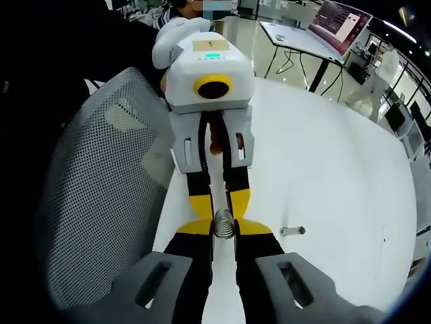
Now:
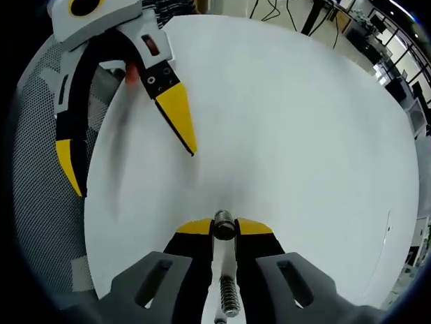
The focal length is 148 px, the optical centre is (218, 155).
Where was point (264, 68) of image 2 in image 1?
[295, 133]
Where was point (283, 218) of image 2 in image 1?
[310, 232]
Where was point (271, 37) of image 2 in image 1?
[296, 102]
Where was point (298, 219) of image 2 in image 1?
[319, 232]
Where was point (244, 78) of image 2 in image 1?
[284, 143]
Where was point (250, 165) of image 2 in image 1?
[292, 201]
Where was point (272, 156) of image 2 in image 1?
[303, 195]
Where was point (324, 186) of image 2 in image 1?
[332, 211]
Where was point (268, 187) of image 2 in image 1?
[302, 214]
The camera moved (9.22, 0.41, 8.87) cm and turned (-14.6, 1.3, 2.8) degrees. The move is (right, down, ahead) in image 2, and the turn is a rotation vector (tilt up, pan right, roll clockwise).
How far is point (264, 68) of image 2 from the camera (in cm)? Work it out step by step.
Match in image 1: (295, 133)
Lens distortion: too large to triangulate
Depth ≈ 19.6 cm
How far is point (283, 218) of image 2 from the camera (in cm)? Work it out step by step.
Match in image 1: (310, 232)
Lens distortion: too large to triangulate
Depth ≈ 14.0 cm
